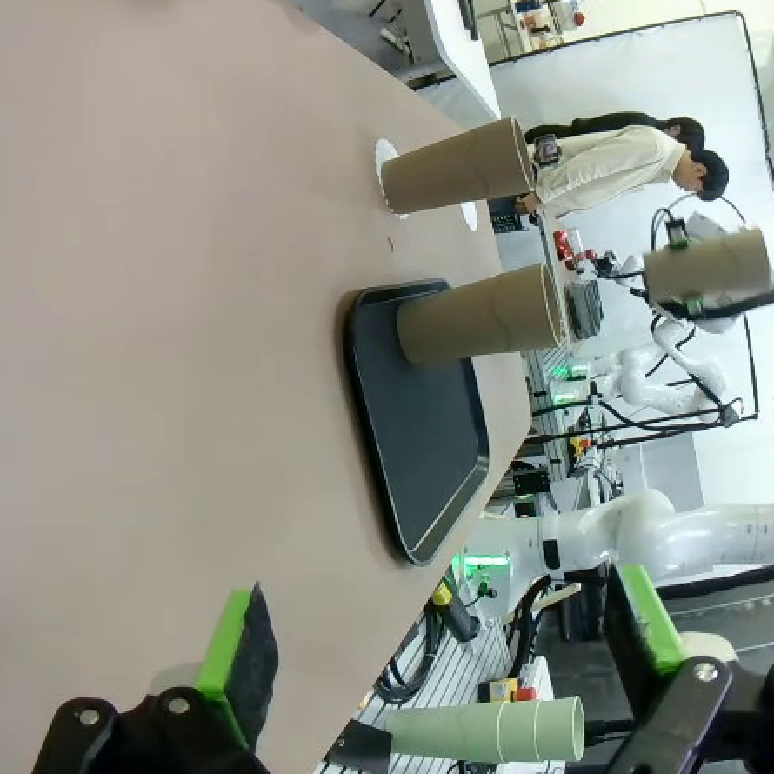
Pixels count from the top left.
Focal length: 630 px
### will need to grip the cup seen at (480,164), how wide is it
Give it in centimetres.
7.1 centimetres

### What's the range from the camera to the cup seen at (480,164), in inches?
25.0 inches

